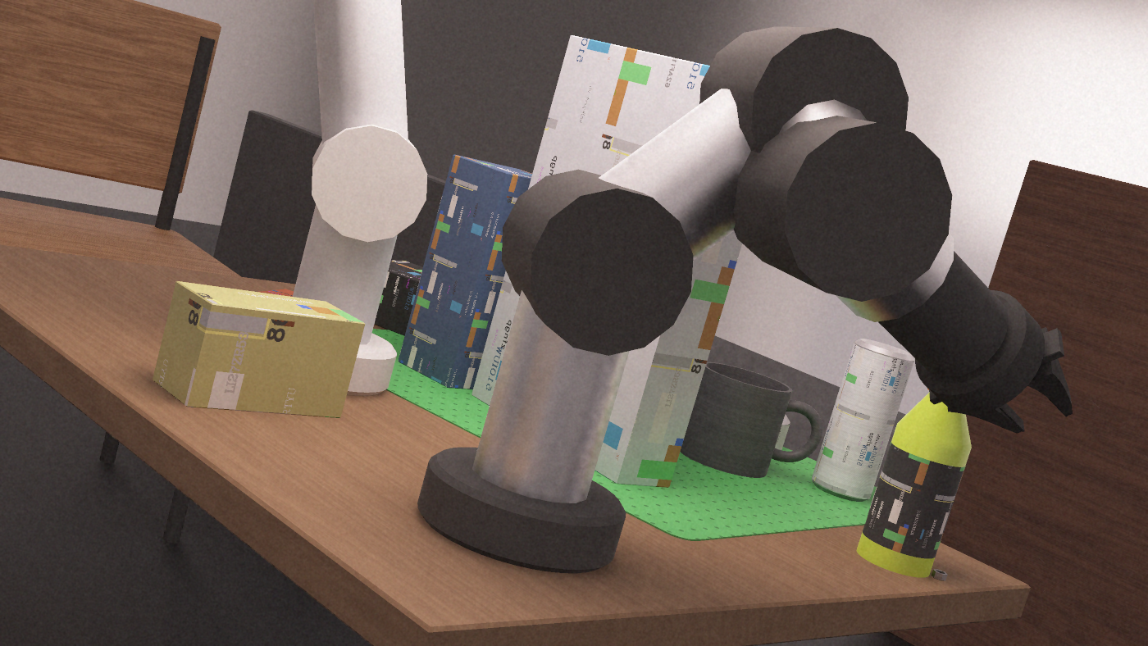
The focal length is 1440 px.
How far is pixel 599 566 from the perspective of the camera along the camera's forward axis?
2.802 feet

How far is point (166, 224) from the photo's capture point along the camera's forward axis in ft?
8.72

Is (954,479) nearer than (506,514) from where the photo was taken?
No

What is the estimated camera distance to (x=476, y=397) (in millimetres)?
1223

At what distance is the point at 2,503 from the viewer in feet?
7.83

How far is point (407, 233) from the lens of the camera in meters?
2.77

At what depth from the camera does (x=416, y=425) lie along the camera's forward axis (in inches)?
42.52

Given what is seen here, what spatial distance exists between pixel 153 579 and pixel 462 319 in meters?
1.24

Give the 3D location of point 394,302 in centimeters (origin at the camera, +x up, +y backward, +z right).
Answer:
(2.0, -141.0, -17.6)

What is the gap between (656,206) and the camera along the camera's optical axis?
809 mm

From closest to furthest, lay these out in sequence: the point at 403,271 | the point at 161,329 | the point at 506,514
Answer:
the point at 506,514 < the point at 161,329 < the point at 403,271

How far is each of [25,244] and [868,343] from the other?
1.44 m

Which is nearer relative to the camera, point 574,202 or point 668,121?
point 574,202

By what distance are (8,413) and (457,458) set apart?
2.23m

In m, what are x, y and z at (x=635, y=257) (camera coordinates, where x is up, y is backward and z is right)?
(0.037, -0.812, 0.035)

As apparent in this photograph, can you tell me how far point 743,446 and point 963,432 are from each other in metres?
0.22

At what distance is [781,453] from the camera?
4.082 ft

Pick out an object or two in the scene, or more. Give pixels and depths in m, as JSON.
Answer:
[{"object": "box", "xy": [257, 352], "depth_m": 0.980}, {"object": "can", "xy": [862, 420], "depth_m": 1.224}]
